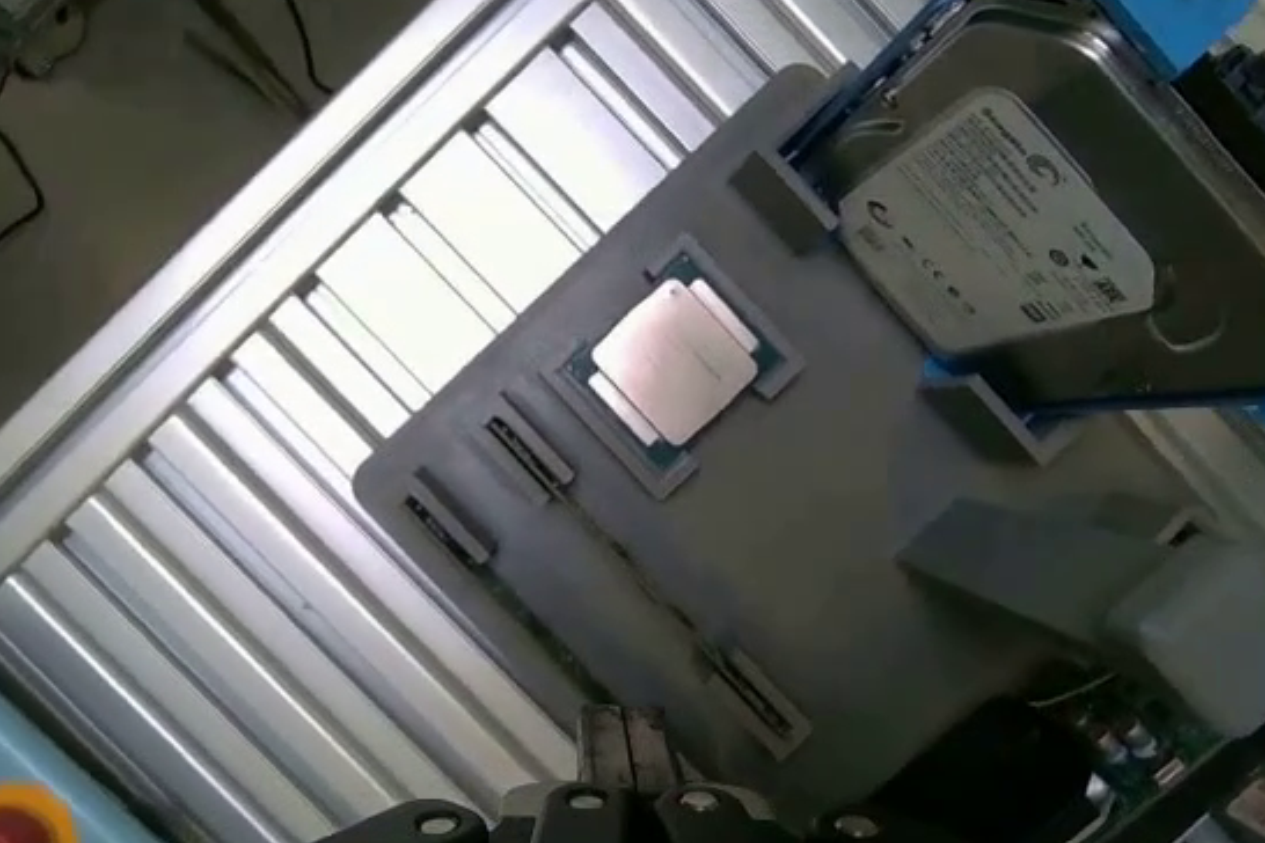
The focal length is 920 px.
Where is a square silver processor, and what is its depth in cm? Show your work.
Location: (675, 360)
Edges: (619, 418), (729, 308)
Apparent size = √((729 − 619)² + (418 − 308)²) = 156 px
Physical size ≈ 4.9 cm
Distance = focal length × physical size ÷ apparent size = 920 × 4.9 ÷ 156 = 28.9 cm
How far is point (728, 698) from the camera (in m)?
0.29
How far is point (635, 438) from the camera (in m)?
0.29
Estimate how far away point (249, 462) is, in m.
0.31
